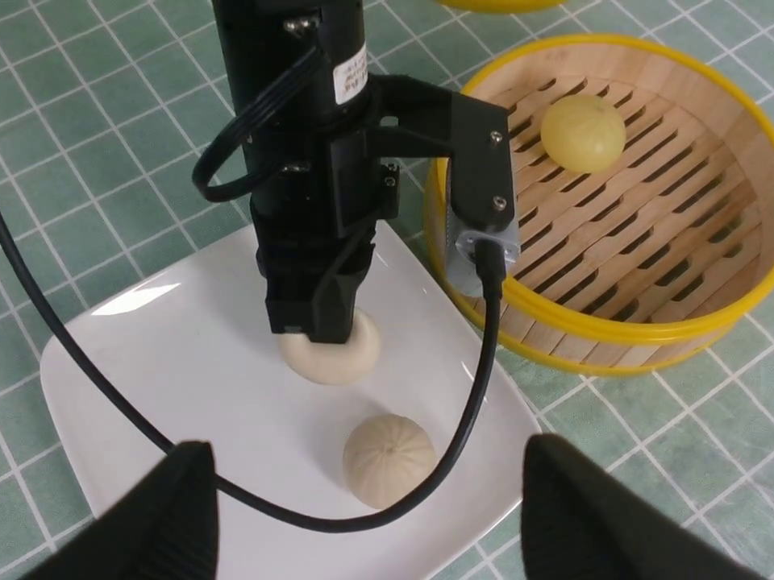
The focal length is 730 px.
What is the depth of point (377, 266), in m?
0.493
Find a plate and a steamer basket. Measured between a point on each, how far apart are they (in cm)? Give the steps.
Plate: at (178, 341), depth ≈ 46.9 cm
Steamer basket: at (658, 236), depth ≈ 48.5 cm
Offset across the image ≈ 32.1 cm
Depth offset = 48.5 - 46.9 = 1.6 cm
Total distance = √(offset across the image² + depth offset²) = √(32.1² + 1.6²) = 32.1 cm
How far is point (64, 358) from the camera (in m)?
0.454
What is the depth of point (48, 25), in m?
0.601
